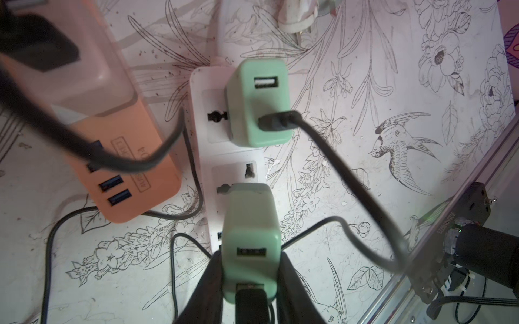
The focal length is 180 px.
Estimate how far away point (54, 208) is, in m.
0.126
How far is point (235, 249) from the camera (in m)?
0.075
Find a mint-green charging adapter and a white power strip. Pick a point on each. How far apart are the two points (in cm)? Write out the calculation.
Mint-green charging adapter: pixel (256, 88), depth ≈ 8.7 cm
White power strip: pixel (228, 164), depth ≈ 13.2 cm
Gap in the image plane ≈ 4.1 cm
Depth gap = 13.2 - 8.7 = 4.5 cm
Straight-line distance = √(gap in the image plane² + depth gap²) = √(4.1² + 4.5²) = 6.1 cm
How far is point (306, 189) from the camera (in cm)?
19.6
